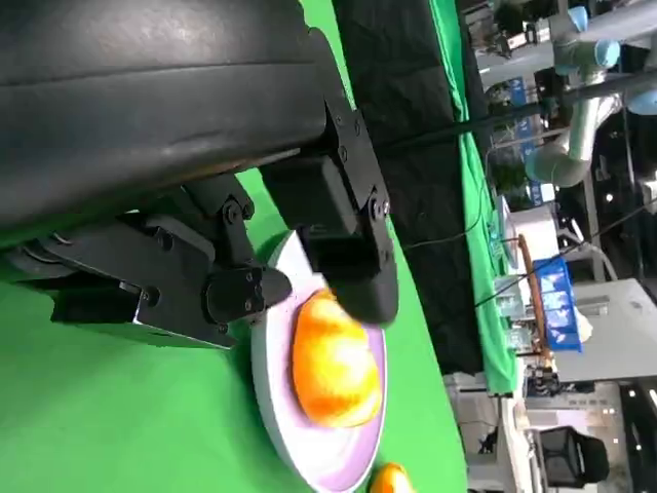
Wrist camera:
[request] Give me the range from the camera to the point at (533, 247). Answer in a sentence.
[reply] Measured from the camera, the point at (533, 247) is 1.95 m away.
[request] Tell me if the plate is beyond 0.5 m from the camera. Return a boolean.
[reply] false
